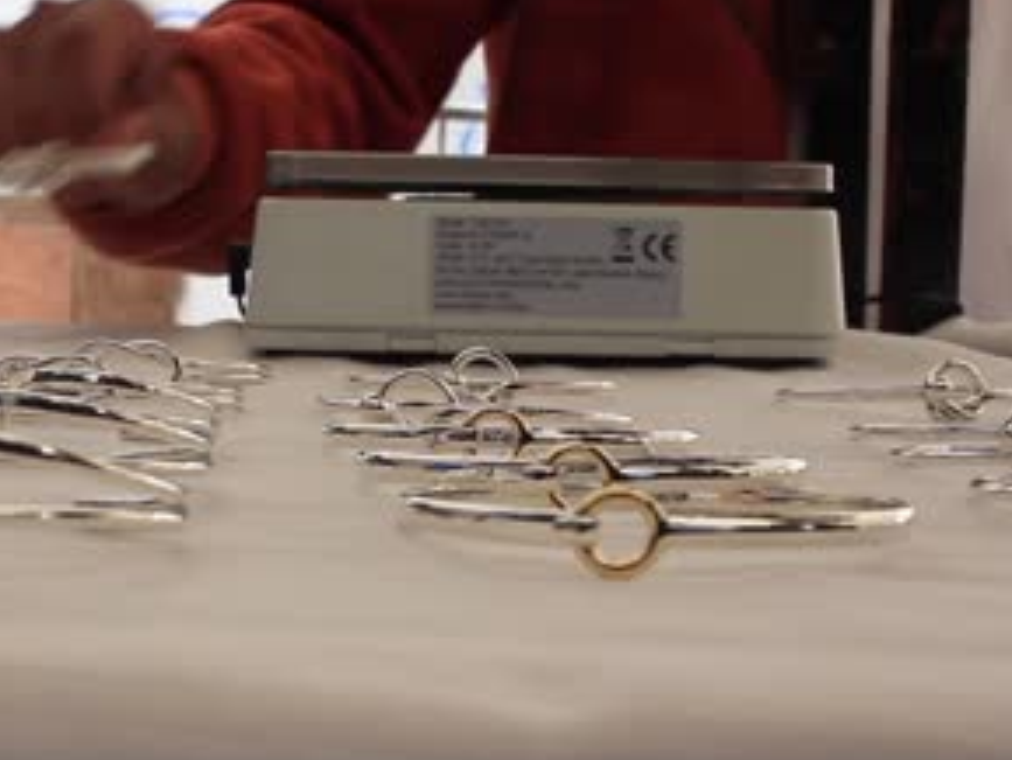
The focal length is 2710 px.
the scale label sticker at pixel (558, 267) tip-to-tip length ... 8.1 cm
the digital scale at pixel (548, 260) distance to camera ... 87.7 cm
